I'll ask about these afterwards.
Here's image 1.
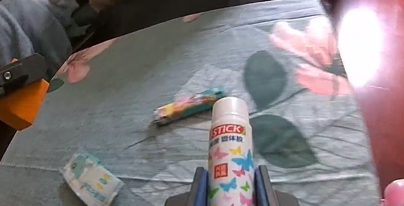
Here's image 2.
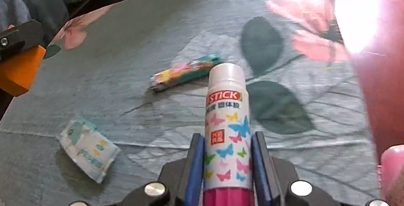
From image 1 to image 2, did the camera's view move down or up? down
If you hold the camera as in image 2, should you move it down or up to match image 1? up
